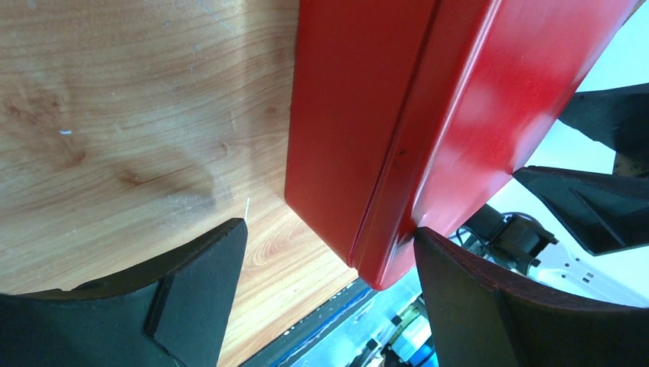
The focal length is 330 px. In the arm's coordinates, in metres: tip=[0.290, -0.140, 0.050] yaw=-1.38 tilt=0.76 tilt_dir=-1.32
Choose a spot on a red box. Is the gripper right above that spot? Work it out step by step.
Red box: pixel (459, 115)
Where the gripper would land: (273, 177)
Gap right in the picture ≈ 0.025 m
Gap up in the picture ≈ 0.064 m
Picture right, in the arm's axes = (cos(yaw), sin(yaw)) = (cos(-1.38), sin(-1.38)) = (0.190, -0.982)
Picture up, in the arm's axes = (-sin(yaw), cos(yaw)) = (0.982, 0.190)
Move = gap right × picture right + gap up × picture up = 0.025 × (0.190, -0.982) + 0.064 × (0.982, 0.190) = (0.068, -0.012) m
Target = tip + move = (0.290, -0.140) + (0.068, -0.012) = (0.358, -0.152) m
Distance to move = √(0.068² + (-0.012)²) = 0.069 m
Lined up (within 0.02 m)? 0.069 ≥ 0.02, so no
